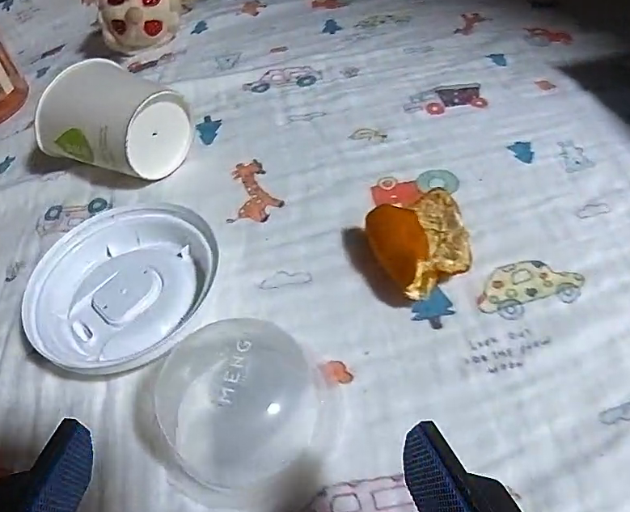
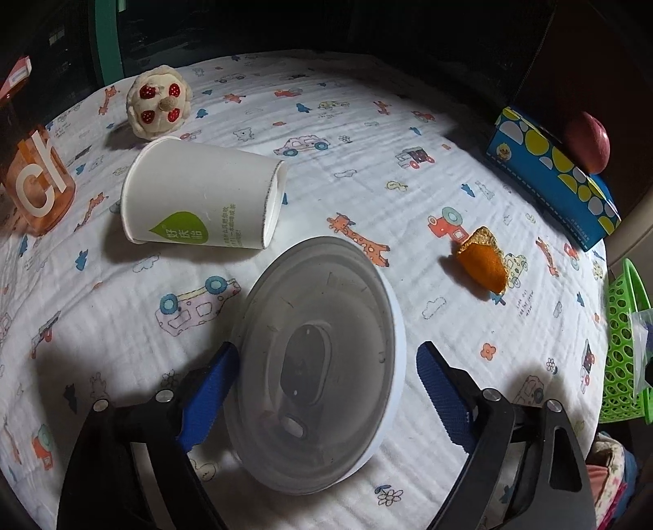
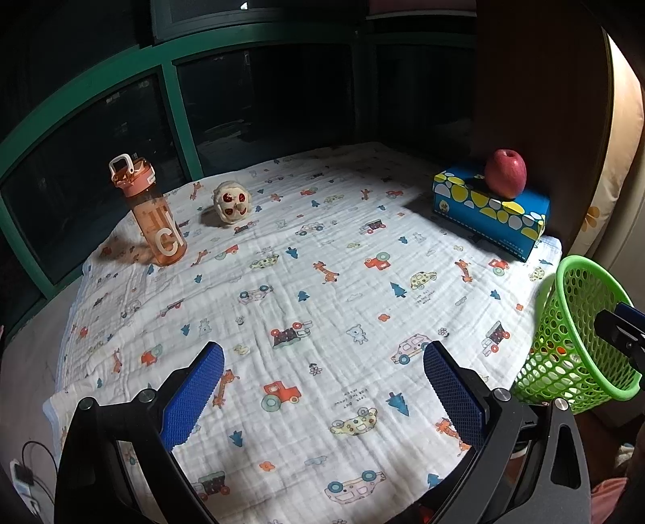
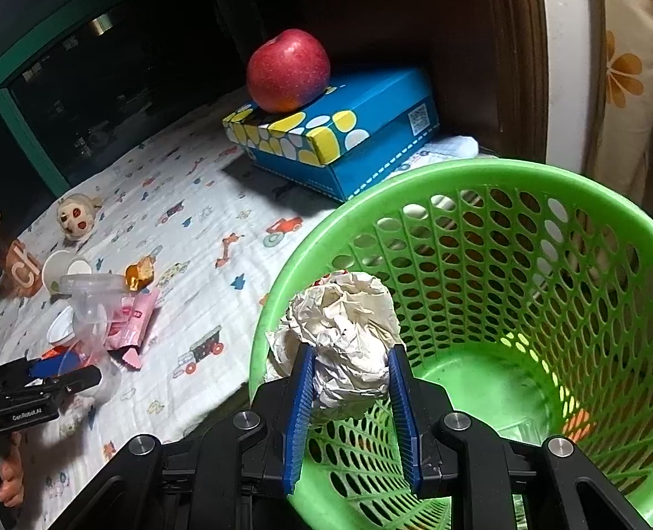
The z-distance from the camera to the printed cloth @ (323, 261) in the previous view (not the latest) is 0.39 m.
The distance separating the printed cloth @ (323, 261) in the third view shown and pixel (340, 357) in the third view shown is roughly 0.17 m.
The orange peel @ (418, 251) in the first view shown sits 0.19 m from the camera.
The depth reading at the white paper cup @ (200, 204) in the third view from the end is 0.11 m.
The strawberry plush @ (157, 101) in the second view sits 0.16 m from the camera.
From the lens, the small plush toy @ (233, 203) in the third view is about 0.46 m away.
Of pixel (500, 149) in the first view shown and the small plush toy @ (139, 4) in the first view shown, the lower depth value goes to pixel (500, 149) in the first view shown.
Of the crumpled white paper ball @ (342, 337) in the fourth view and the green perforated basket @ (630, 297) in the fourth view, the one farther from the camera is the green perforated basket.
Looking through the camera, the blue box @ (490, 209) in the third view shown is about 0.34 m away.
